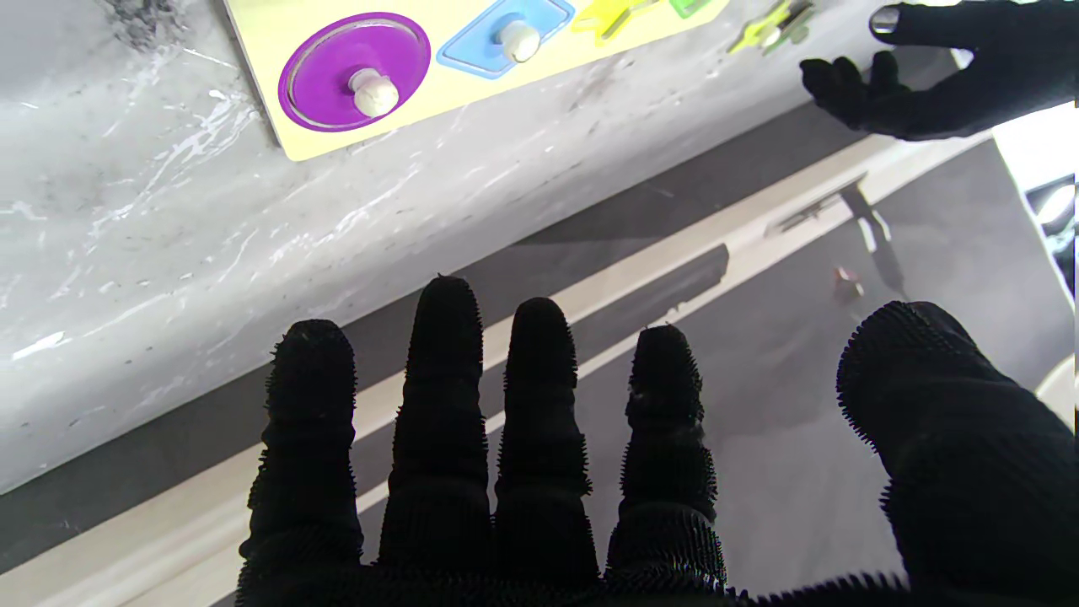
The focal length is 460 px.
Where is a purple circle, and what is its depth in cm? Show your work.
Position in the image: (376, 40)
Edge pixels: (282, 108), (426, 36)
Apparent size = √((426 − 282)² + (108 − 36)²) = 161 px
True size ≈ 4.9 cm
Distance from the camera = focal length × true size ÷ apparent size = 460 × 4.9 ÷ 161 = 14.0 cm
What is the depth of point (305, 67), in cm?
12.9
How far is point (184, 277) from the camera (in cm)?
21.0
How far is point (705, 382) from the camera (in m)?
0.59
